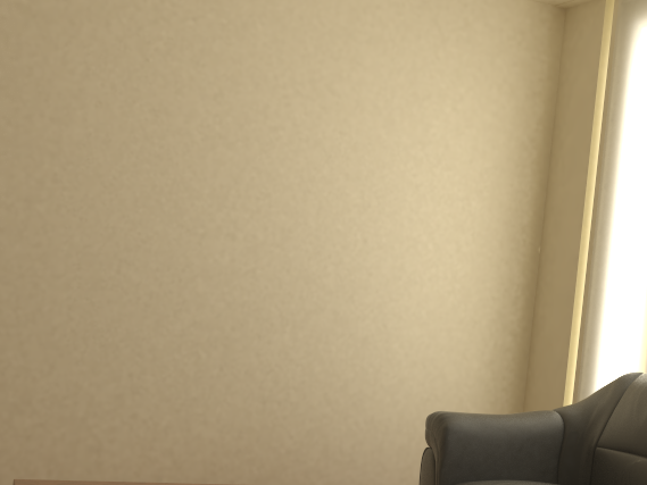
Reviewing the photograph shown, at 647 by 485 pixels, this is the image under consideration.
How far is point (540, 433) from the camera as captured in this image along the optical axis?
3.98 meters

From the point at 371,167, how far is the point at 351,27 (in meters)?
0.68

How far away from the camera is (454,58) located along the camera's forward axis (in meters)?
5.04

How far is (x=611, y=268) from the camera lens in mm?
4655

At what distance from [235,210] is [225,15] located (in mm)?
907

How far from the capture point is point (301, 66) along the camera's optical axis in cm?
477

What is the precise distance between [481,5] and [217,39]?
1.39 meters

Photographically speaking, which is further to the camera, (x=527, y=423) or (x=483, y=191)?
(x=483, y=191)

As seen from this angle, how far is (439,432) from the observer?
12.7 feet

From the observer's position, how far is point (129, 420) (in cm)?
456

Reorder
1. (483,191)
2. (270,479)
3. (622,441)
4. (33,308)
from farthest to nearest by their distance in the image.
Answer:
(483,191)
(270,479)
(33,308)
(622,441)

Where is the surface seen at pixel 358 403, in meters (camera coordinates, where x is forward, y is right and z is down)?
(4.94, 0.17, 0.79)

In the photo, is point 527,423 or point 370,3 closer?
point 527,423

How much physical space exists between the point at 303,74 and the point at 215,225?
834mm

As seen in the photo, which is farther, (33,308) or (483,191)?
(483,191)

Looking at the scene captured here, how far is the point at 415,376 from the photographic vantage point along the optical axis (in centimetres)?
504

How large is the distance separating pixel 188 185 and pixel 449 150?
4.41 feet

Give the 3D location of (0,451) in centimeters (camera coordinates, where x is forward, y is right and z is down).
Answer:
(438, -140, 91)

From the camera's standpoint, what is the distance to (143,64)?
4.51 m

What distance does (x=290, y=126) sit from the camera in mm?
4763

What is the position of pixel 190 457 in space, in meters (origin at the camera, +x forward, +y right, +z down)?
(4.67, -0.61, 0.99)

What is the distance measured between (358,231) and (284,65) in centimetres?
87

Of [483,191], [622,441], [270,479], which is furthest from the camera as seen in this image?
[483,191]
